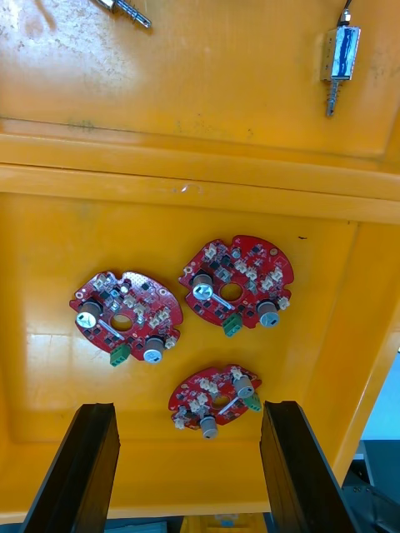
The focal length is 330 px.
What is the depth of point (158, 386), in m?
0.321
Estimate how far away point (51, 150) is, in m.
0.171
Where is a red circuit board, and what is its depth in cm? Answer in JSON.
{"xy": [132, 295], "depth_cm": 26.6}
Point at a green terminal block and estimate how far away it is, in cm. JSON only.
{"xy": [120, 354], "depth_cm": 28.2}
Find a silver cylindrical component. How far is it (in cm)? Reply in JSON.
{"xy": [208, 426], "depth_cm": 32.5}
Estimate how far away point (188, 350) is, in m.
0.307
